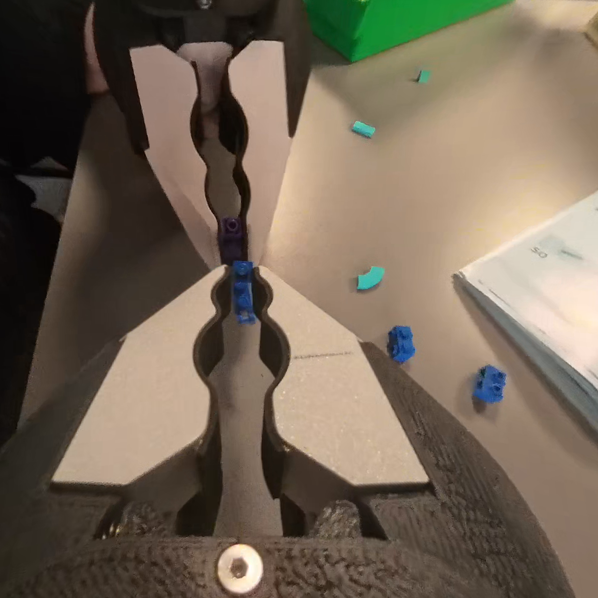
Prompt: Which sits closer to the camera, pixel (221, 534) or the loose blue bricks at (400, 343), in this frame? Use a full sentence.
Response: In the depth comparison of pixel (221, 534) and the loose blue bricks at (400, 343), the closer one is pixel (221, 534).

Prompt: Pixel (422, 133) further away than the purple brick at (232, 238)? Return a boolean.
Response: true

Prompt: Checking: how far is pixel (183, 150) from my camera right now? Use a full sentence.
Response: From the viewpoint of this photo, pixel (183, 150) is 6.2 inches away.

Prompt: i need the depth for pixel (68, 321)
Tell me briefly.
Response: Along the camera's viewing axis, pixel (68, 321) is 6.9 inches out.

